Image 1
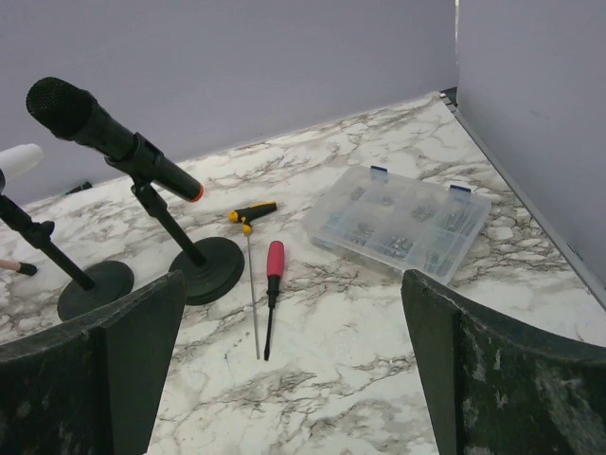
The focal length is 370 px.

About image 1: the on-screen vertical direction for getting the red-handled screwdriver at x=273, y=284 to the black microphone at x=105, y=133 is up
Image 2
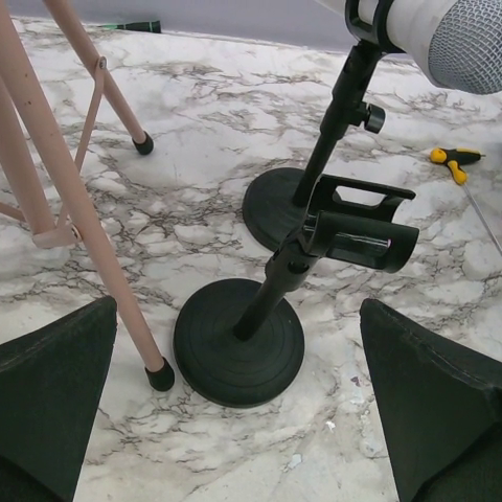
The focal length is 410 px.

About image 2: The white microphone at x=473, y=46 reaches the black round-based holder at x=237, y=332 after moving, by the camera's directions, 11.5 cm to the left, 15.8 cm down and 14.4 cm forward.
